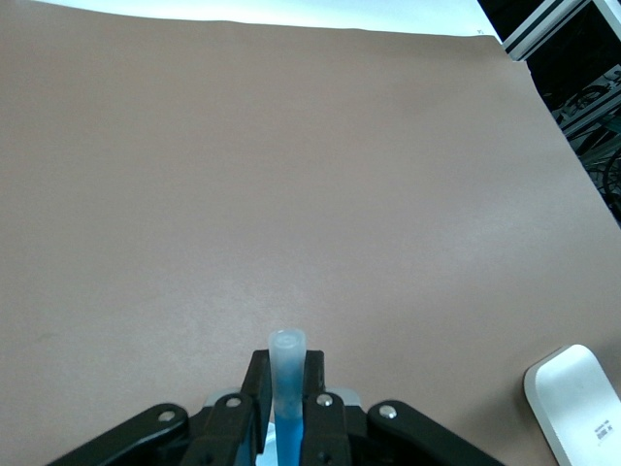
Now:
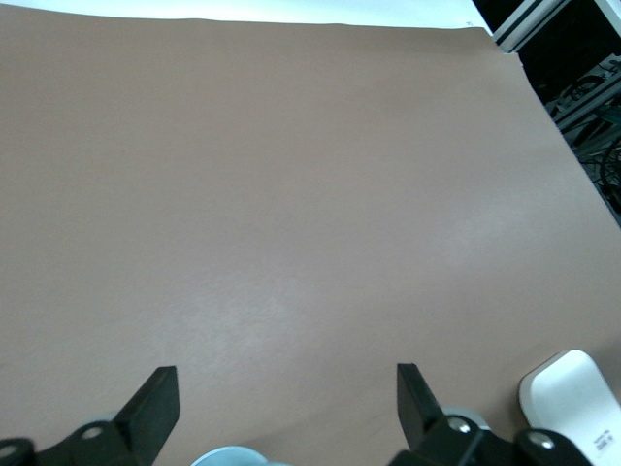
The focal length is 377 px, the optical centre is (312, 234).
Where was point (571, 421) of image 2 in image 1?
[574, 411]
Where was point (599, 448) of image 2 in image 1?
[599, 436]
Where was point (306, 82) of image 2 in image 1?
[326, 83]
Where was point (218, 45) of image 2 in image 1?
[245, 45]
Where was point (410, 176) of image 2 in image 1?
[423, 175]
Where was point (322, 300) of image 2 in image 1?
[341, 288]
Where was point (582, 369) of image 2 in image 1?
[584, 363]
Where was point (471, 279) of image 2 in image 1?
[479, 274]
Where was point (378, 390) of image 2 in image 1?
[392, 374]
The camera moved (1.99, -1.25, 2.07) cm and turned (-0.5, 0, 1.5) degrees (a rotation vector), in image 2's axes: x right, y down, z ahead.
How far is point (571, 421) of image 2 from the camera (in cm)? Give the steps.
In image 1: (574, 411)
Lens distortion: small
Without the rotation = (574, 411) rotated by (0.5, 0, -1.5) degrees = (577, 400)
Shift in y = 400 - 421 = -21 px
Pixels from centre = 400 - 234 = 166 px
Depth = (focal length * move down - pixels from centre * move ahead) / shift = (377 * (-1.25) - 166 * 2.07) / (-21) = (-471.25 - 343.62) / (-21) = -814.87 / (-21) = 38.8 cm
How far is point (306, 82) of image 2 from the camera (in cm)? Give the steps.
In image 1: (326, 83)
Lens distortion: small
Without the rotation = (326, 83) rotated by (0.5, 0, -1.5) degrees = (322, 79)
Shift in x = 322 - 306 = 16 px
Pixels from centre = 322 - 312 = 10 px
Depth = (focal length * move right - pixels from centre * move ahead) / shift = (377 * 1.99 - 10 * 2.07) / 16 = (750.23 - 20.7) / 16 = 729.53 / 16 = 45.6 cm
